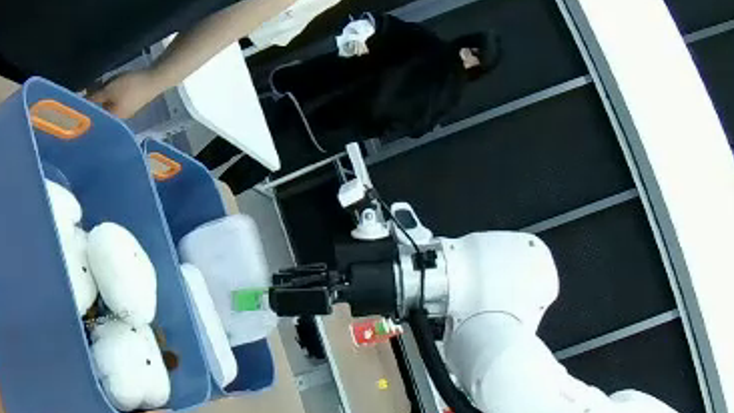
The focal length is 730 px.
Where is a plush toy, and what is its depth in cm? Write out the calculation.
Location: (127, 357)
Edge pixels: (114, 318), (144, 408)
Size in the image = √((144 − 114)² + (408 − 318)²) = 95 px
True size ≈ 8.3 cm
Depth = focal length × true size / size in the image = 730 × 8.3 / 95 = 63.8 cm
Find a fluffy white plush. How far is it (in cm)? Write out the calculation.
Location: (123, 269)
Edge pixels: (99, 225), (148, 323)
Size in the image = √((148 − 99)² + (323 − 225)²) = 110 px
True size ≈ 9.8 cm
Depth = focal length × true size / size in the image = 730 × 9.8 / 110 = 65.0 cm
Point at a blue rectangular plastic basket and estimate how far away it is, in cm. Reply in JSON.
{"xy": [37, 327], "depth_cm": 49.4}
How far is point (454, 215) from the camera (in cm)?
492.0
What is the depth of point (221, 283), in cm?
78.4
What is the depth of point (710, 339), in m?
4.070
